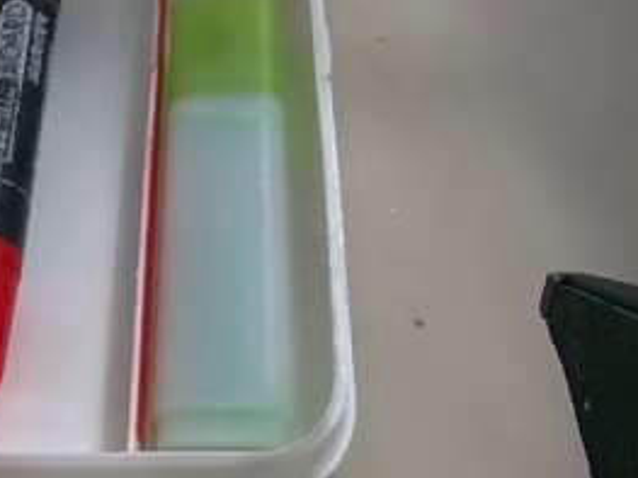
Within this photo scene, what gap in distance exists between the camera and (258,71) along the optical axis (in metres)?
0.22

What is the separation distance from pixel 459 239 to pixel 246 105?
5.4 cm

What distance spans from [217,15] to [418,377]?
9.8 cm

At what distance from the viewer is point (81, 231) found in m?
0.20

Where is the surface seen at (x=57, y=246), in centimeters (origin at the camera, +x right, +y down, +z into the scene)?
(-5.6, 0.2, 20.0)

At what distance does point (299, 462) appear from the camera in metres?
0.16

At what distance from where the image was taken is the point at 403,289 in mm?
193

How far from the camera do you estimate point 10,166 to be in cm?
19.2

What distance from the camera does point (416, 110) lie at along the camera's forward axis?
0.721 feet

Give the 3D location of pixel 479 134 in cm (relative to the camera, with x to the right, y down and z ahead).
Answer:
(3.4, -2.3, 21.5)

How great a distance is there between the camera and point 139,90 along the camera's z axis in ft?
0.73

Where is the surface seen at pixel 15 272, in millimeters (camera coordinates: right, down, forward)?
(-61, 7, 186)

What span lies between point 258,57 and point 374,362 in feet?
0.25

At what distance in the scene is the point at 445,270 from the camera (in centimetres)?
19.6

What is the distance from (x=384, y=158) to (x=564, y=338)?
0.11 metres

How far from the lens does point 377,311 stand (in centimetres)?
19.1
